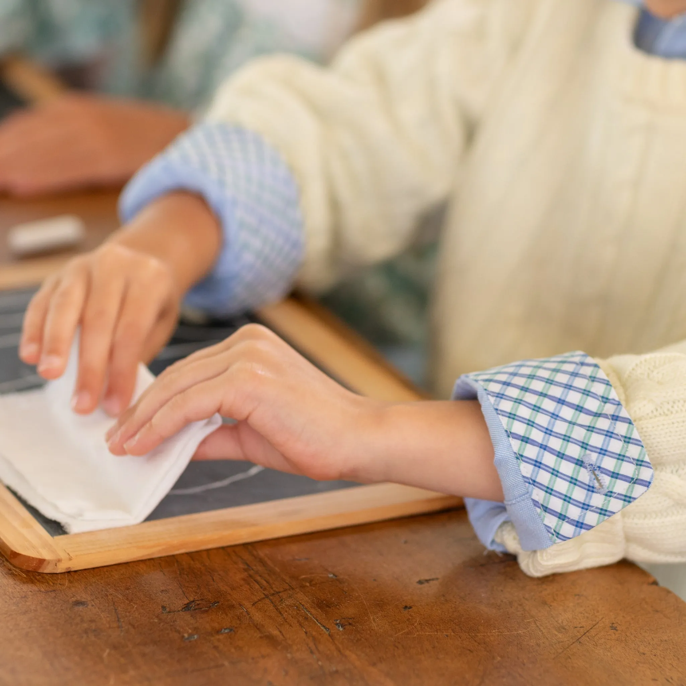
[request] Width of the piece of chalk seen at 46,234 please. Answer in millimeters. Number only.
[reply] 20
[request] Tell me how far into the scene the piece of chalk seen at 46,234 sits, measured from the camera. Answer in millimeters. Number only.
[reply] 736
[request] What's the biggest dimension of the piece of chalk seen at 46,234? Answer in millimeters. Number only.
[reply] 48
